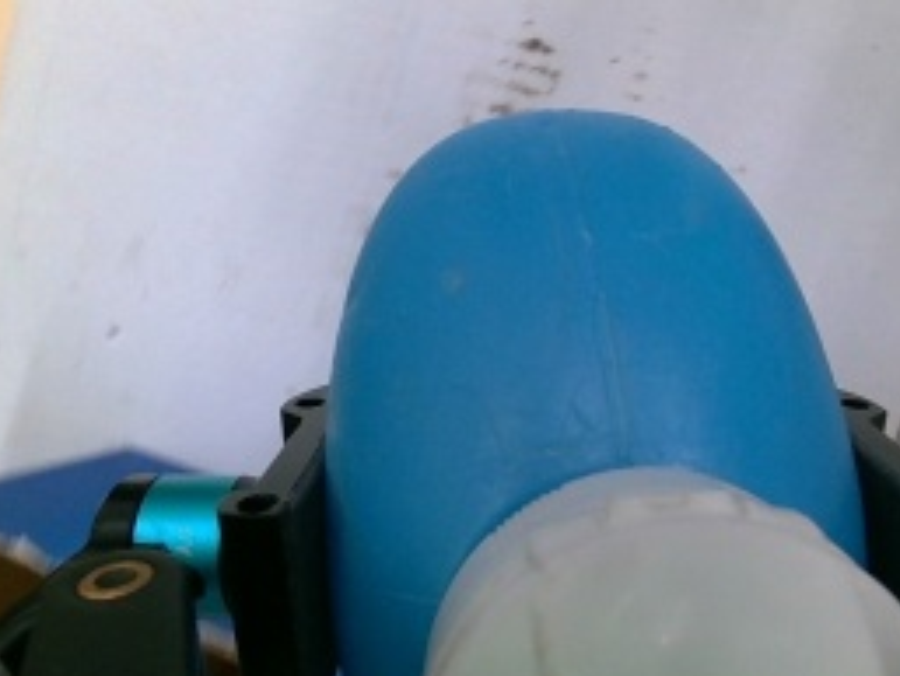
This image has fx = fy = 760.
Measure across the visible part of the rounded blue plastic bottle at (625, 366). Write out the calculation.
True size ~ 6.4 cm
Opposite edges: (331, 535), (790, 272)
Size in pixels = sqrt((790 - 331)**2 + (535 - 272)**2) = 529 px
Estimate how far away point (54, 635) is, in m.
0.07
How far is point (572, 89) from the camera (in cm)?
38.3
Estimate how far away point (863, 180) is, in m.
0.38
